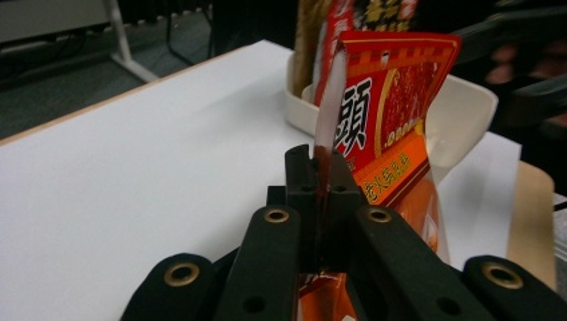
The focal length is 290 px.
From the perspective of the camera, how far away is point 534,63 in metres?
0.22

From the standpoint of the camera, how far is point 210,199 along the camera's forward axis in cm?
30.1

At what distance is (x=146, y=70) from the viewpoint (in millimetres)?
1649

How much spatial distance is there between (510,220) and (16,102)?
1866 millimetres

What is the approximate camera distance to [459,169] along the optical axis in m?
0.39

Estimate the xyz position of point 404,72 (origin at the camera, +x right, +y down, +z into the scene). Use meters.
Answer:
(0.059, -0.043, 0.142)

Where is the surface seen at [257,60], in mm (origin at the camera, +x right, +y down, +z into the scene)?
(-50, -188, 545)

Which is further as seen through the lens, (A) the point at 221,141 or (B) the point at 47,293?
(A) the point at 221,141

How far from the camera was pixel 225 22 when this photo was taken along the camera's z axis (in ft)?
4.66

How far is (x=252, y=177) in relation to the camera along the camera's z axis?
1.088ft

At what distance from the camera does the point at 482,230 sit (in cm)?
31.5

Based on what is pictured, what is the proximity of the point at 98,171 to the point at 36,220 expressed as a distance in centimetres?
6.9

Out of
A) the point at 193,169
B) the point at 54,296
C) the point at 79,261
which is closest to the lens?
the point at 54,296

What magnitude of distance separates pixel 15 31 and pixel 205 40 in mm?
1049

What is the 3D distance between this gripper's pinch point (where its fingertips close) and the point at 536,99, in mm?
138

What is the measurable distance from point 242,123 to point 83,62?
1.78 metres

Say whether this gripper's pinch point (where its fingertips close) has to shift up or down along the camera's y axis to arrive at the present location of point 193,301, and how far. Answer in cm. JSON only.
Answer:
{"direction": "down", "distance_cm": 1.7}

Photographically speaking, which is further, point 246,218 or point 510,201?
point 510,201

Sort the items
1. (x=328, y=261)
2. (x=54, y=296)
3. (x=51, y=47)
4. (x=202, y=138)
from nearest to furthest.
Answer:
1. (x=328, y=261)
2. (x=54, y=296)
3. (x=202, y=138)
4. (x=51, y=47)

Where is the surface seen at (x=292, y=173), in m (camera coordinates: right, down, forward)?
(0.003, 0.004, 0.091)

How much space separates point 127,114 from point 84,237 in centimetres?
18.8

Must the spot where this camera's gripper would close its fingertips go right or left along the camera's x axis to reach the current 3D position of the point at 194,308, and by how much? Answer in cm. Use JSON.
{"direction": "left", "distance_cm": 2.5}

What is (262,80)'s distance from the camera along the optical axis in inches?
19.37

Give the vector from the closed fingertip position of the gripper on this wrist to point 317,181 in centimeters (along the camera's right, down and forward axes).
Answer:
(0.1, -0.1, -2.5)

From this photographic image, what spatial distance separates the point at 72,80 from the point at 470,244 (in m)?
1.89

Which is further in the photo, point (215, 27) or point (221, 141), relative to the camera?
point (215, 27)

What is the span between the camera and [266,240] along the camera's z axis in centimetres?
6.3
